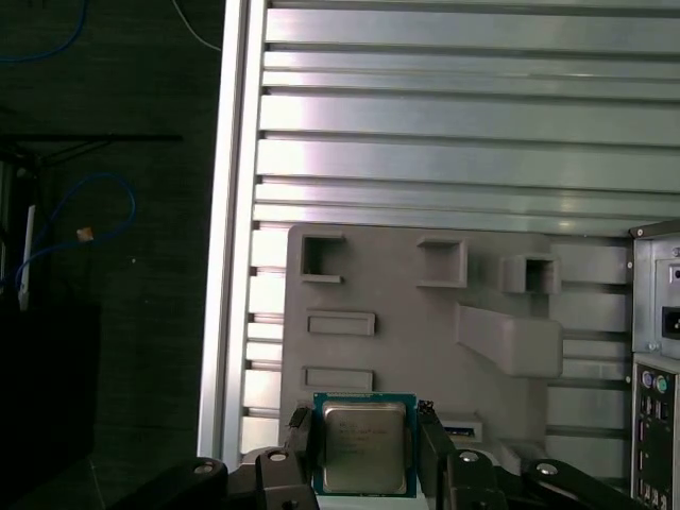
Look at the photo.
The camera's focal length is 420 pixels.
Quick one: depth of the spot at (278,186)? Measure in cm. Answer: 36.6 cm
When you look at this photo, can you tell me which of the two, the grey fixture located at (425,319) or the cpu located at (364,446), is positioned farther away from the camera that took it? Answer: the grey fixture
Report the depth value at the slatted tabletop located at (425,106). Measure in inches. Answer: 14.3 in
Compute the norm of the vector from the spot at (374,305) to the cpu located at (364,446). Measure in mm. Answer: 207 mm
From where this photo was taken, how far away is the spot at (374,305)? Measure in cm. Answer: 34.9 cm
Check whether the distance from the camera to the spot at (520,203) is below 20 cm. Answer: nope
